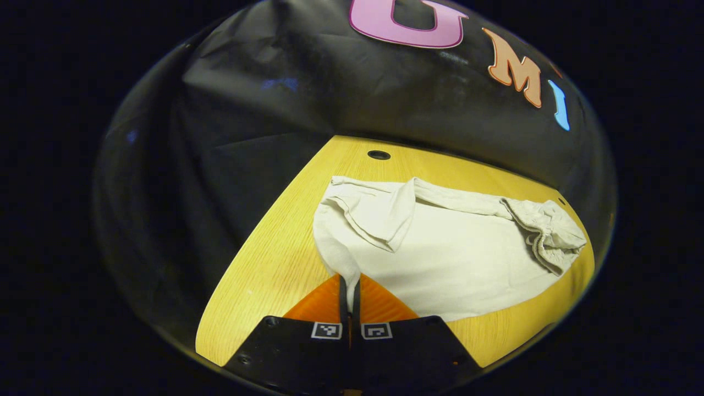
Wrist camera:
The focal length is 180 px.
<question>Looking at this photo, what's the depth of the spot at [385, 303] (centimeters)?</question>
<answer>9.0 cm</answer>
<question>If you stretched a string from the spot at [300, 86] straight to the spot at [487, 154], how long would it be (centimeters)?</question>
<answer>60.8 cm</answer>
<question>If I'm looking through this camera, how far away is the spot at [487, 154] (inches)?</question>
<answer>16.5 in</answer>
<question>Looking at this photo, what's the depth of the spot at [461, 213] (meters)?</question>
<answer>0.225 m</answer>
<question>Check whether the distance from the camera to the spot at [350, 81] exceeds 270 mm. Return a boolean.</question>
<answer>true</answer>
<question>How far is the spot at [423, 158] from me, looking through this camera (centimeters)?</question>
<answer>42.0 cm</answer>
